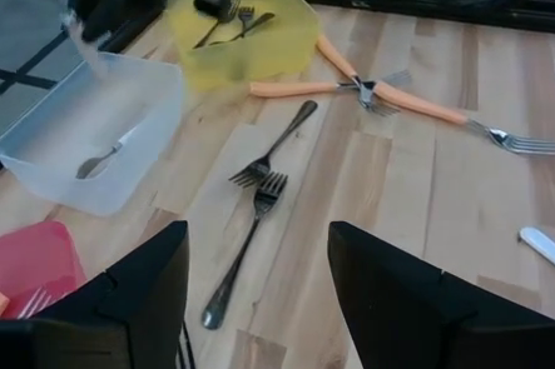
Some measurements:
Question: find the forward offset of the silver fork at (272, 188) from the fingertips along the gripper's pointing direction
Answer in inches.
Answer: 11.2 in

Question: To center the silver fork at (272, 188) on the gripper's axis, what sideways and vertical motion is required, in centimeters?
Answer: right by 4.0 cm and down by 10.3 cm

